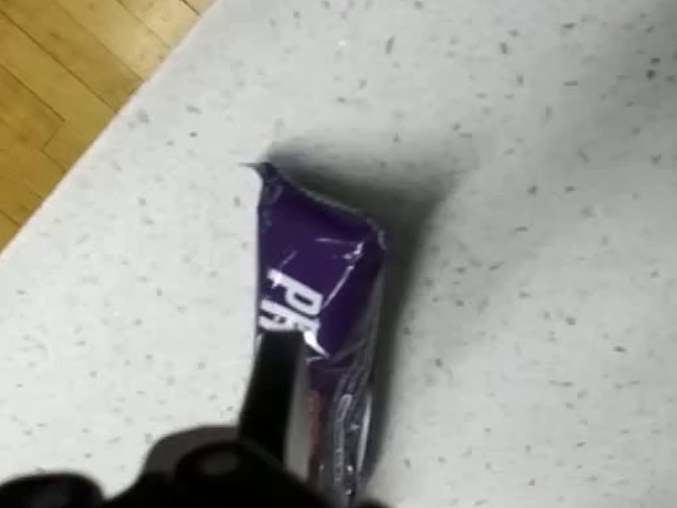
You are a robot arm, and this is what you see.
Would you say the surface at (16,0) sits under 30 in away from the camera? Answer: No
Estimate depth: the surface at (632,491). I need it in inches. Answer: 11.5 in
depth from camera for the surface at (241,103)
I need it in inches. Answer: 10.4 in
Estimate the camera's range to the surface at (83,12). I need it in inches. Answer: 45.5 in
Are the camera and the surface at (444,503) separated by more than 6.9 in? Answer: Yes
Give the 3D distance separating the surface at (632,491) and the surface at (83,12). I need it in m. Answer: 1.013 m
